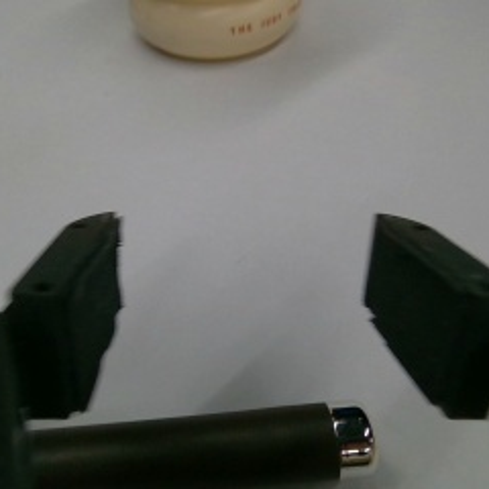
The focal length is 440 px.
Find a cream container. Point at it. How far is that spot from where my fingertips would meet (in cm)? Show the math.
Where the fingertips would meet: at (251, 274), depth ~ 11.4 cm
Cream container: at (214, 25), depth ~ 22.9 cm
Ahead = object depth - fingertip depth = 22.9 - 11.4 = 11.5 cm
Right of the fingertips ~ -0.9 cm
Down from the fingertips ~ -12.2 cm
Total distance = sqrt(ahead**2 + right**2 + down**2) = sqrt(11.5**2 + (-0.9)**2 + (-12.2)**2) = 16.8 cm
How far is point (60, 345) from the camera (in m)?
0.07
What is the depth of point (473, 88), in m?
0.23
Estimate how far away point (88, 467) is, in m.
0.11
